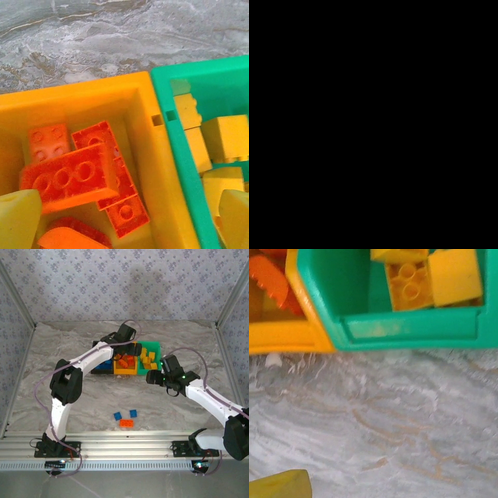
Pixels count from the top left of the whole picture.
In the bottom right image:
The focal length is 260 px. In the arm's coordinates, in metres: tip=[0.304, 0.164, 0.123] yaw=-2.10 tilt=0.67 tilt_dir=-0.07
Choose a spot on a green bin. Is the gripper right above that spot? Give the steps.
Green bin: at (414, 330)
Where the gripper would land: (459, 449)
Gap right in the image ≈ -0.019 m
Gap up in the image ≈ 0.080 m
Image right, in the arm's axes = (cos(yaw), sin(yaw)) = (cos(-2.10), sin(-2.10)) = (-0.505, -0.863)
Image up, in the arm's axes = (-sin(yaw), cos(yaw)) = (0.863, -0.505)
Move = gap right * image right + gap up * image up = -0.019 * (-0.505, -0.863) + 0.080 * (0.863, -0.505) = (0.079, -0.024) m
Goal = tip + move = (0.304, 0.164) + (0.079, -0.024) = (0.383, 0.140) m
Length of the move = sqrt(0.079^2 + (-0.024)^2) = 0.083 m
Lined up (within 0.02 m)? 0.083 >= 0.02, so no
